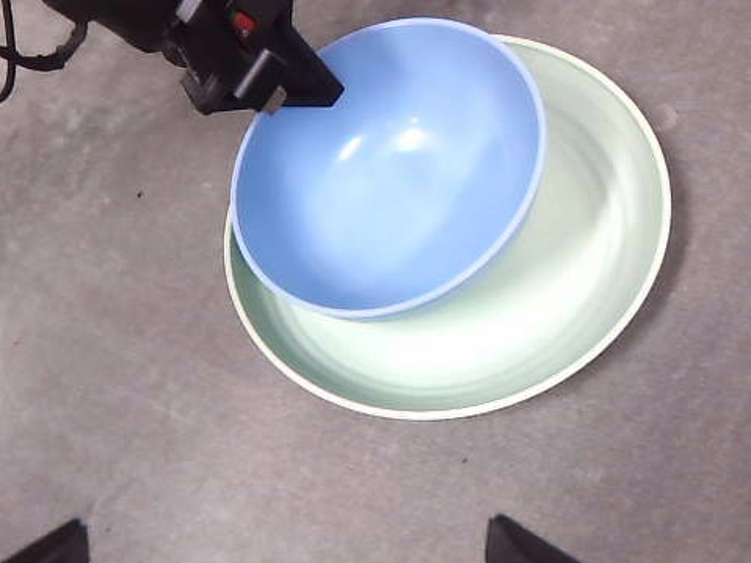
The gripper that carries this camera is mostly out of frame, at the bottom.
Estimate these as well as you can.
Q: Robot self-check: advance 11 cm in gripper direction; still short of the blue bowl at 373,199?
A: yes
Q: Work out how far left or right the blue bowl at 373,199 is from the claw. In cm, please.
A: Close to 4.4 cm right.
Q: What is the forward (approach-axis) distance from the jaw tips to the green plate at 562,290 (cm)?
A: Roughly 20.7 cm ahead of the tips.
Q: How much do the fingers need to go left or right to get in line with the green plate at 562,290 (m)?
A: 0.124 m right to line up with the green plate at 562,290.
